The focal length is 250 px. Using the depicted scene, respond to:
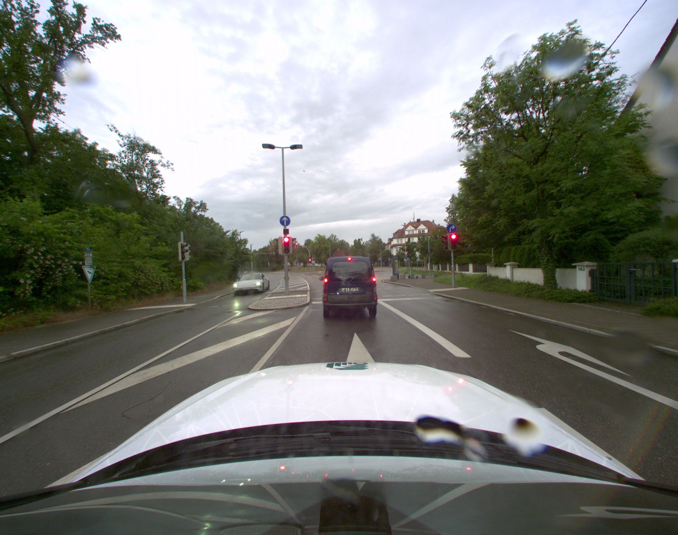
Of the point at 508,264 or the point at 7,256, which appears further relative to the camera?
the point at 508,264

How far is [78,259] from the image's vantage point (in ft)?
36.2

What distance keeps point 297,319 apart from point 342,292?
1.55 metres

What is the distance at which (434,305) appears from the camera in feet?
30.7

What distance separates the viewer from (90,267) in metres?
11.1

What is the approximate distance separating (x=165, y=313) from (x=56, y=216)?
6.83 meters

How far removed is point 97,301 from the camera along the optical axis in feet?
37.0

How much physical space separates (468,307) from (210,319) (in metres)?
8.73

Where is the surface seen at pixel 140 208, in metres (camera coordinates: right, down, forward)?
(-18.71, -5.22, 23.39)

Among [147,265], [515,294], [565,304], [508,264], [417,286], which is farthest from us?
[417,286]

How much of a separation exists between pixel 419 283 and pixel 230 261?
79.7 ft

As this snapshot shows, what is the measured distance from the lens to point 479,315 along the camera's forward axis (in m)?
7.42

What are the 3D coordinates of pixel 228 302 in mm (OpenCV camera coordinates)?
(-5780, 1836, 12747)

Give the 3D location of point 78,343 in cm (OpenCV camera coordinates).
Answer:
(-658, 190, 629)

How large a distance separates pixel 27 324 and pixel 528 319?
1575cm

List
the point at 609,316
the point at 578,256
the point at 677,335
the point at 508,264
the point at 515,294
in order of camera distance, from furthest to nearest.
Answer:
the point at 508,264 → the point at 515,294 → the point at 578,256 → the point at 609,316 → the point at 677,335

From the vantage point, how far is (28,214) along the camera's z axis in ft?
30.6

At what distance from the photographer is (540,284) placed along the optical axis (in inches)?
419

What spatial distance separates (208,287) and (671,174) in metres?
30.1

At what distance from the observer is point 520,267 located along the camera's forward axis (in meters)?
11.9

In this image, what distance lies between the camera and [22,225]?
884 centimetres

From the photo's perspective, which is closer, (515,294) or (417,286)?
(515,294)

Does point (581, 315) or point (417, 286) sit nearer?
point (581, 315)
